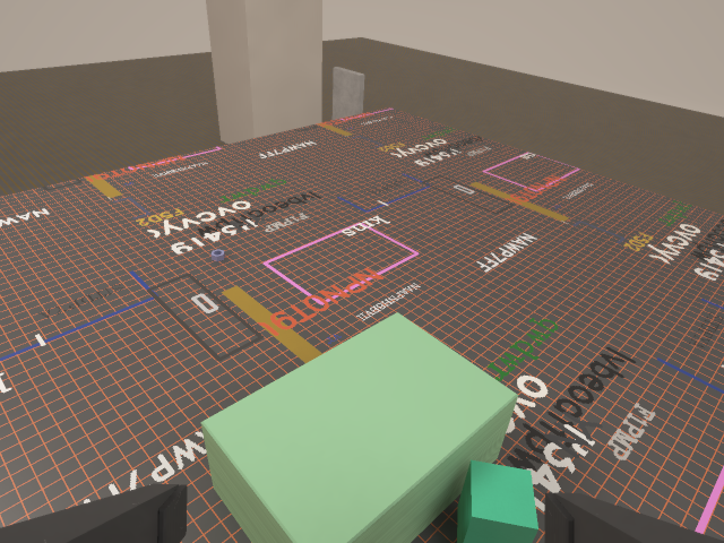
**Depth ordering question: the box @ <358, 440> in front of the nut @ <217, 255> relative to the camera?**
Yes.

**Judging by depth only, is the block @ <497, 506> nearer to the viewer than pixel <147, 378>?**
Yes.

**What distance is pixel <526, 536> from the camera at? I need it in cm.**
18.9

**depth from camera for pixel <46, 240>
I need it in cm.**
40.0

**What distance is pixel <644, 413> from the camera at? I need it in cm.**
28.2

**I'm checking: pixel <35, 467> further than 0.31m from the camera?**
No.

